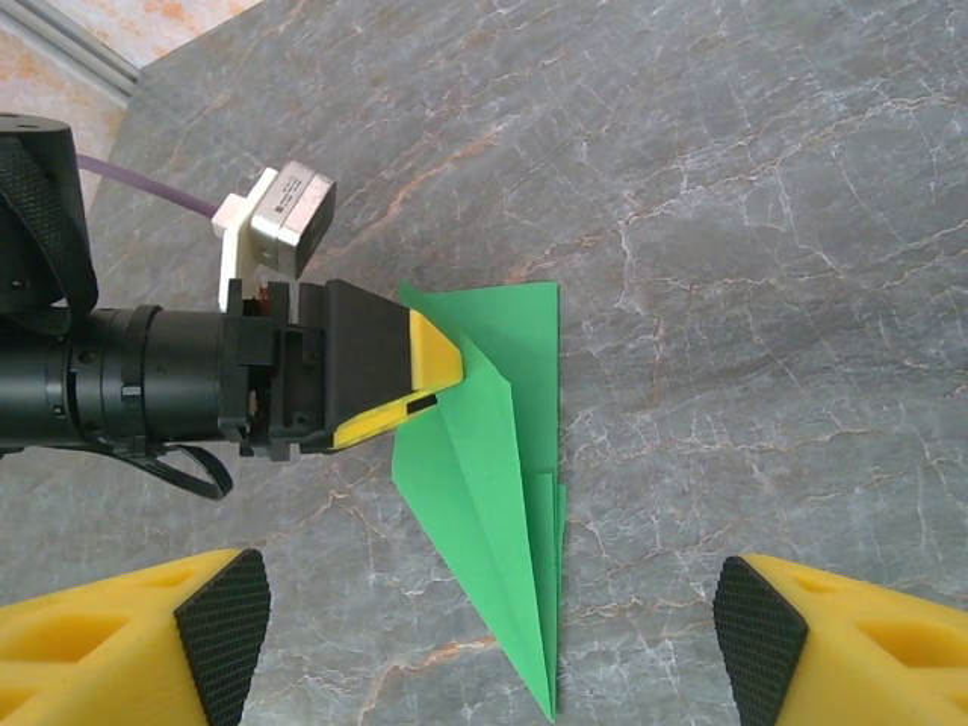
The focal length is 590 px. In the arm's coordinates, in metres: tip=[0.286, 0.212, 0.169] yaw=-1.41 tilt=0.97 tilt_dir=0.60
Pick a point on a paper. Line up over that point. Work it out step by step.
Paper: pixel (475, 460)
Going straight down, the gripper lands at: (716, 588)
Error right in the image ≈ -0.092 m
Error up in the image ≈ 0.055 m
Image right, in the arm's axes = (cos(yaw), sin(yaw)) = (cos(-1.41), sin(-1.41)) = (0.160, -0.987)
Image up, in the arm's axes = (-sin(yaw), cos(yaw)) = (0.987, 0.160)
Move = error right × image right + error up × image up = -0.092 × (0.160, -0.987) + 0.055 × (0.987, 0.160) = (0.040, 0.100) m
New position = tip + move = (0.286, 0.212) + (0.040, 0.100) = (0.326, 0.312) m
Length of the move = √(0.040² + 0.100²) = 0.108 m
Lined up already (within 0.02 m)? 0.108 ≥ 0.02, so no
